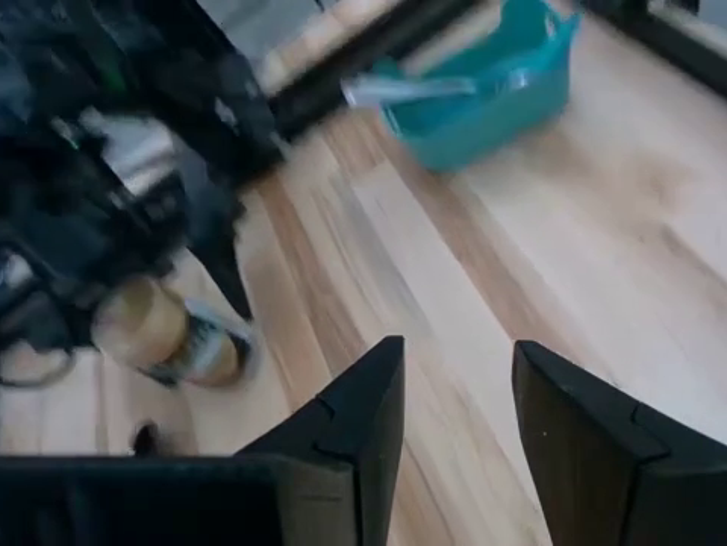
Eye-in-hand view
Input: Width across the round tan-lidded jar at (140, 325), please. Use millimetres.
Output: Just about 63 millimetres.
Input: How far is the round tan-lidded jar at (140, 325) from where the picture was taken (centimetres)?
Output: I'd say 35.8 centimetres.
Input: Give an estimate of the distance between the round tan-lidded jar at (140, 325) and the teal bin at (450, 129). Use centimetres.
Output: Approximately 27.5 centimetres.
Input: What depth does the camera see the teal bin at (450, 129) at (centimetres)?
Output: It's roughly 38.5 centimetres from the lens.
